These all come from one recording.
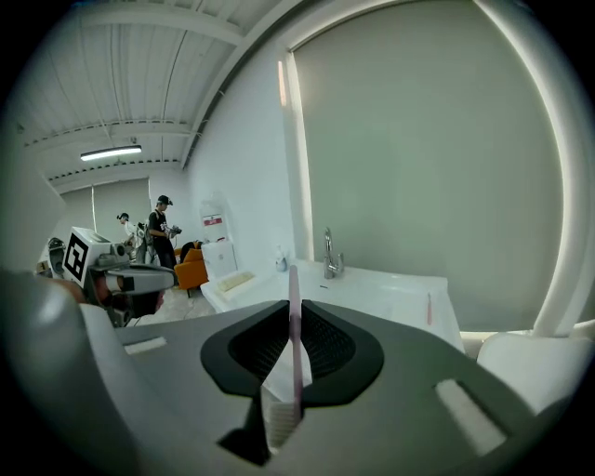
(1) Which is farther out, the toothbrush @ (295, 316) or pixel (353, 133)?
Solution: pixel (353, 133)
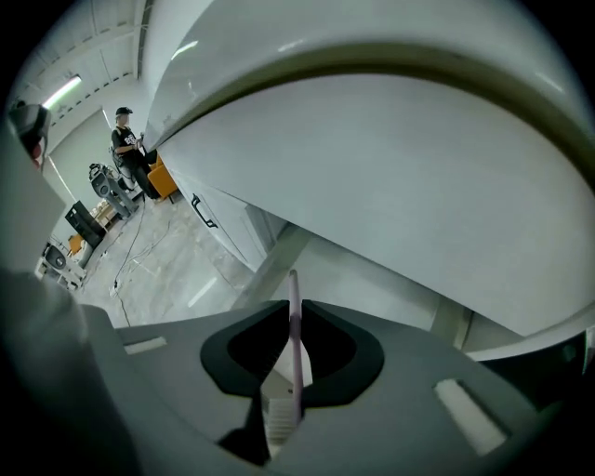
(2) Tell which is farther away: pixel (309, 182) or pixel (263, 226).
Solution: pixel (263, 226)
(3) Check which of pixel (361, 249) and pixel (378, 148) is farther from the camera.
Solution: pixel (361, 249)
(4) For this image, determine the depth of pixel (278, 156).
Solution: 79mm
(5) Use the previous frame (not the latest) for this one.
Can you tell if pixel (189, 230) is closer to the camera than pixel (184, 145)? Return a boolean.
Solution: false
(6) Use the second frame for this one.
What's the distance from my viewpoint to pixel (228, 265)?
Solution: 828mm
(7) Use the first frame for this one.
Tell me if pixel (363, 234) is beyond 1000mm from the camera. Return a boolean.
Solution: false
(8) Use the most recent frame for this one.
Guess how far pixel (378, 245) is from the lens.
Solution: 80mm
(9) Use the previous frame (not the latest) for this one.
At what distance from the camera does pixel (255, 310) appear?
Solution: 87mm
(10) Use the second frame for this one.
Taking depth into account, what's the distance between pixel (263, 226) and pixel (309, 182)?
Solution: 131mm
